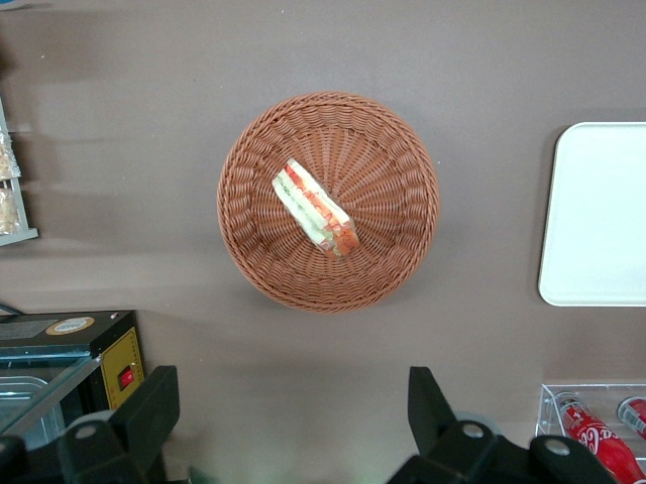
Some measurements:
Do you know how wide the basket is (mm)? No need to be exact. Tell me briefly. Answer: The basket is roughly 288 mm across.
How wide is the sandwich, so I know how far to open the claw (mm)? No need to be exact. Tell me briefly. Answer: The real width of the sandwich is roughly 47 mm.
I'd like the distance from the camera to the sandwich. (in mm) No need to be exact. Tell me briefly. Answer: In this image, the depth of the sandwich is roughly 467 mm.
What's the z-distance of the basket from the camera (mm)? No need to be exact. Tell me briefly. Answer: The basket lies at roughly 560 mm from the camera.
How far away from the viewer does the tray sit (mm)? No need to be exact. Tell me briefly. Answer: From the lens, the tray is about 558 mm away.
